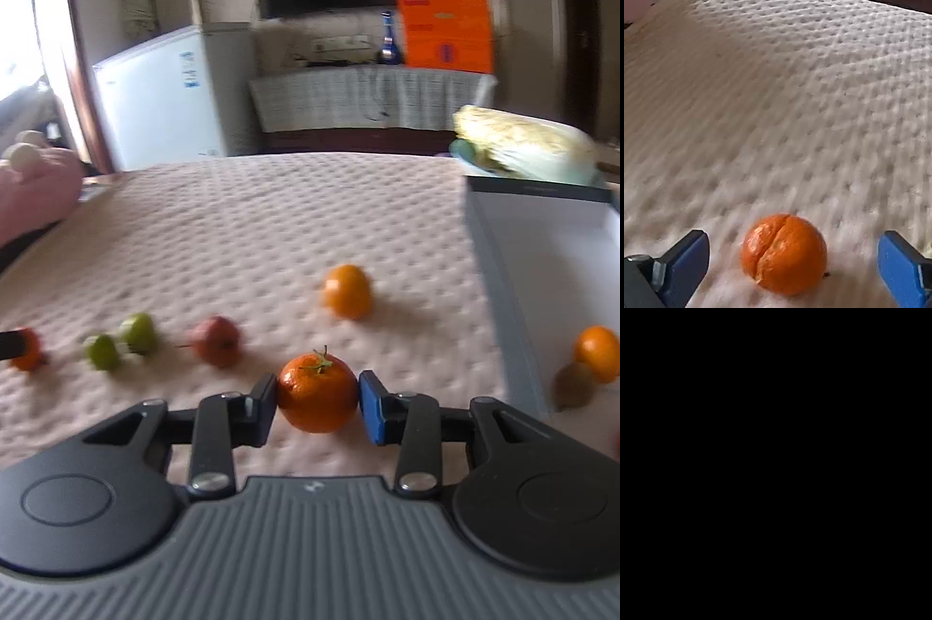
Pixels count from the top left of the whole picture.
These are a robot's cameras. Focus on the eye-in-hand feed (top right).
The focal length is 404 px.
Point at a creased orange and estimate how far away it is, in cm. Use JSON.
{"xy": [785, 263], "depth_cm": 17.3}
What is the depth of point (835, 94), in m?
0.334
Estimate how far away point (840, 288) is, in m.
0.191
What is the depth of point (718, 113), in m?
0.294
